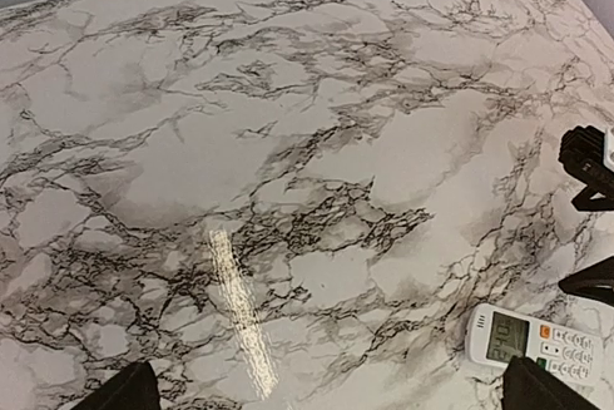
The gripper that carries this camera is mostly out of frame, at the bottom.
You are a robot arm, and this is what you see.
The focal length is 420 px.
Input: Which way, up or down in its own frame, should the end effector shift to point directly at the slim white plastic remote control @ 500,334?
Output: Down.
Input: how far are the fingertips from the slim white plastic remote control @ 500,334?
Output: 23.4 centimetres.
